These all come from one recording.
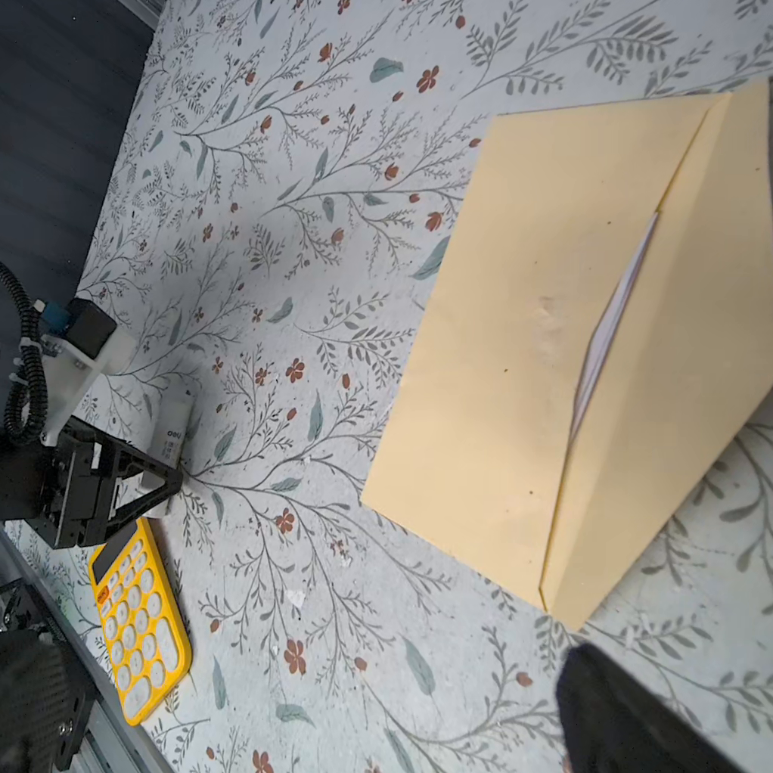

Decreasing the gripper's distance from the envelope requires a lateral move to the right.
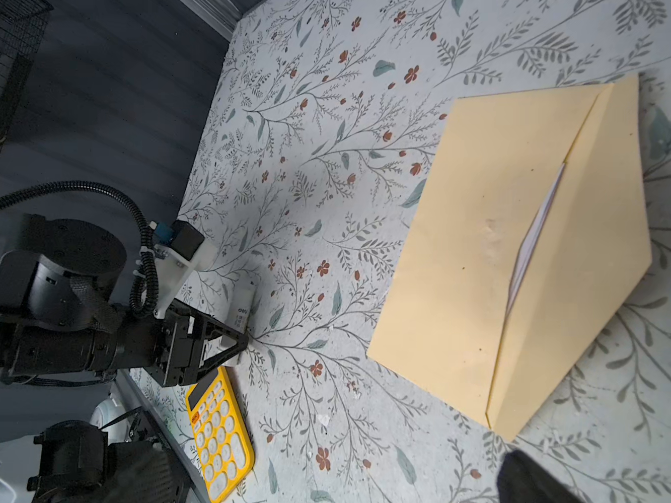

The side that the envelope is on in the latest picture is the right.
